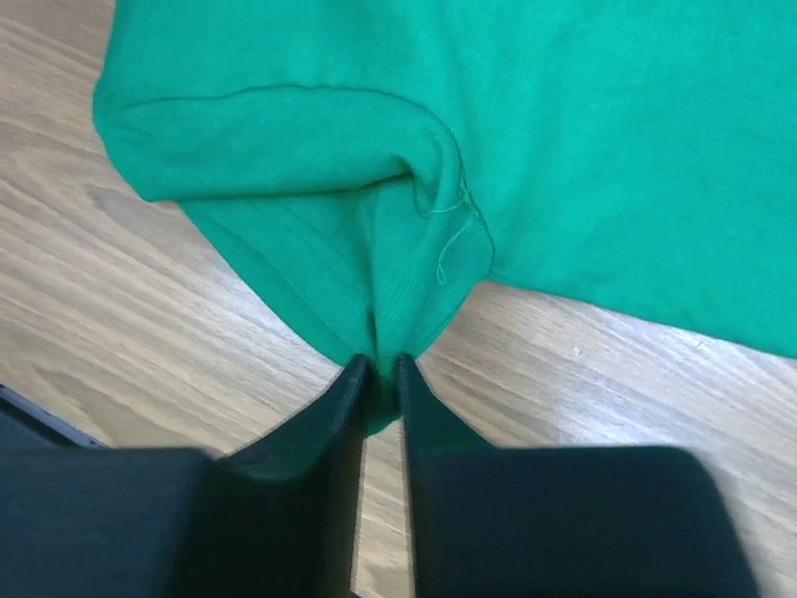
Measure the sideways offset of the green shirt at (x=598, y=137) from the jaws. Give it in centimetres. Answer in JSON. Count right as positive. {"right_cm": 8}
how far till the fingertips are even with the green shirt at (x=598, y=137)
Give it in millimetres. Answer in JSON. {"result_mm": 86}
